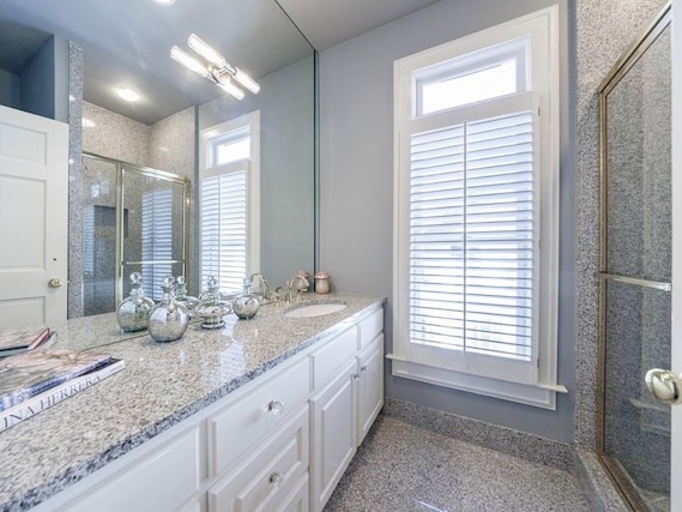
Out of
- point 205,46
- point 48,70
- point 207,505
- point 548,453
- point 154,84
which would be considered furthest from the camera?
point 548,453

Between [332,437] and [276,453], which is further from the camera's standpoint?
[332,437]

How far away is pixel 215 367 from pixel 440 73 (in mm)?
1972

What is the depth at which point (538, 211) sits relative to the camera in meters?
1.48

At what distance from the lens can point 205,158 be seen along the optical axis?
125 centimetres

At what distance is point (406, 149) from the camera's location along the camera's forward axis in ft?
5.80

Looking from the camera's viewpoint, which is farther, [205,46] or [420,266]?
[420,266]

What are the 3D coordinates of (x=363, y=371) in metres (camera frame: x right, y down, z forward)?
(0.11, 0.61, 1.53)

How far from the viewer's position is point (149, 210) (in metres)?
1.01

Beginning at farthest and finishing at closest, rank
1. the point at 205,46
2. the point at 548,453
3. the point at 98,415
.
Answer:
the point at 548,453, the point at 205,46, the point at 98,415

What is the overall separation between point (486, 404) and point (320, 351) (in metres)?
1.14

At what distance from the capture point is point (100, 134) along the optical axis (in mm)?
882

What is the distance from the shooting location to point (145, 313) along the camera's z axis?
0.95m

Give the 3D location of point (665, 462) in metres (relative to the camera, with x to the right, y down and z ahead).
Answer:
(1.13, 0.72, 1.06)

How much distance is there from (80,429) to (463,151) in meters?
1.81

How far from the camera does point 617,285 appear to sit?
1.33 meters

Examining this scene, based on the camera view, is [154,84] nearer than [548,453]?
Yes

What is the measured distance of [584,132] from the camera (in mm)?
1420

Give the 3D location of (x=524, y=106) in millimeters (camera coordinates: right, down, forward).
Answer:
(919, -758, 1501)

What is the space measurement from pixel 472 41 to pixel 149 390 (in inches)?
84.2

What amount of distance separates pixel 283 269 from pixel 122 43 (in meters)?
1.30

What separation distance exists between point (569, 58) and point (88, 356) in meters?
2.26

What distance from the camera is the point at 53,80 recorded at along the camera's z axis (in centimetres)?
80
